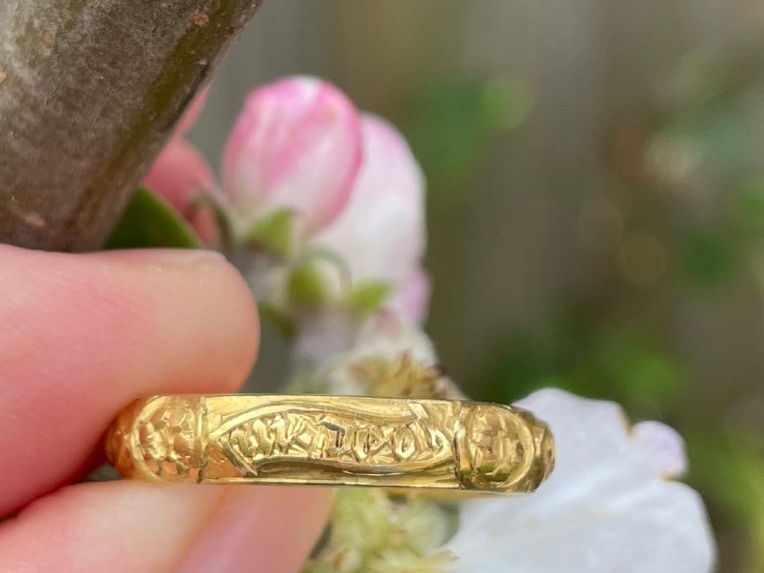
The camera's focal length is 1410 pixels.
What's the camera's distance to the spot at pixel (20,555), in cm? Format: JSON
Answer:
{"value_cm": 6.4}
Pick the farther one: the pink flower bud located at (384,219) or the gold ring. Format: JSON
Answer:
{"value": "pink flower bud"}
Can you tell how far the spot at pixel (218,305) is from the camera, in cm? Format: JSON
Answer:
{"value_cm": 6.9}
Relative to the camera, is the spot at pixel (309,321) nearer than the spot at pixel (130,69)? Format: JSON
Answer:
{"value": false}
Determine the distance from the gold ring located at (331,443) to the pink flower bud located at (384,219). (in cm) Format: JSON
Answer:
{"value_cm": 2.7}
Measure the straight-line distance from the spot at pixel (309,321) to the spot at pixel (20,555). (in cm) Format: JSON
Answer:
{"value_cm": 2.5}
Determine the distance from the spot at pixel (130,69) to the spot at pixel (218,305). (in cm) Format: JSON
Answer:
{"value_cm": 1.5}
